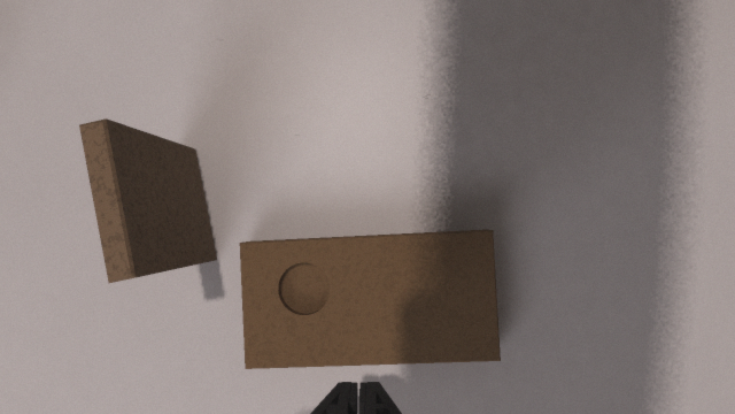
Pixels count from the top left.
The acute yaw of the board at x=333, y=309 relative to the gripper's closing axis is 2 degrees.
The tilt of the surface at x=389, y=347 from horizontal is 0 degrees.
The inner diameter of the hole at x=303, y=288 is 2 centimetres.
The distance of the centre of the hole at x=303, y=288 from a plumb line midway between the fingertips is 4 centimetres.
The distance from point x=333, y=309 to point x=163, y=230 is 7 centimetres.
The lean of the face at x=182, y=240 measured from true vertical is 0 degrees.
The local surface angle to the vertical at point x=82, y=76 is 90 degrees.
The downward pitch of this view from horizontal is 86 degrees.
